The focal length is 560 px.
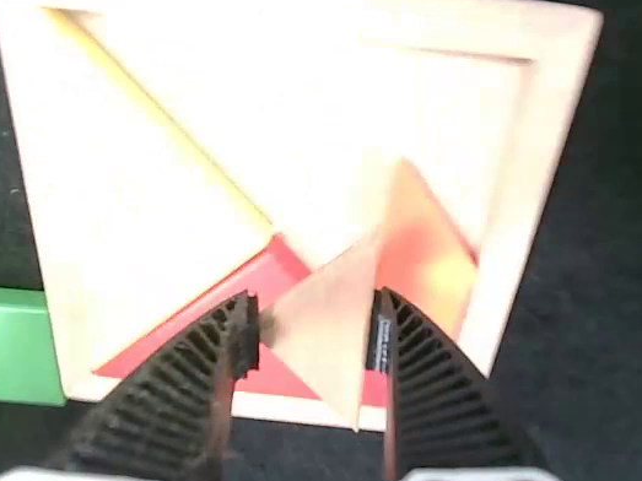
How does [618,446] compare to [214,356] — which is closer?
[214,356]

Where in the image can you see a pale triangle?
[323,355]

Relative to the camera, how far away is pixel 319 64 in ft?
0.413

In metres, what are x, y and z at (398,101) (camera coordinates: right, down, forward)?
(0.018, -0.032, 0.130)

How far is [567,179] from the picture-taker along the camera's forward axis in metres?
0.139

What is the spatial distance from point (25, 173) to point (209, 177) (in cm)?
4.5

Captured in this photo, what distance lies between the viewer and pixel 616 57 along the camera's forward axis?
125 mm

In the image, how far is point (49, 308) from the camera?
15.4cm

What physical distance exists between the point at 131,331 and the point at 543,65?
130 mm

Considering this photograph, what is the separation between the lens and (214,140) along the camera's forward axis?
0.136 m

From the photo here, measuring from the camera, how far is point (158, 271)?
153 mm

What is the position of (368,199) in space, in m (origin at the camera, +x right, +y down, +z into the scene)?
(0.012, -0.010, 0.142)

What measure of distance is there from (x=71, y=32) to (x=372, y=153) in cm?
7.3

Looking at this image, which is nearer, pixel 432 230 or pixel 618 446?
pixel 432 230

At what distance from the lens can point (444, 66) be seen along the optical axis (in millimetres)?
126

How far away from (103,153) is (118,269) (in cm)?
3.4

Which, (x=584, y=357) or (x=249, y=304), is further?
(x=584, y=357)

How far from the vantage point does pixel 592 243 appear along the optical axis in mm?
148
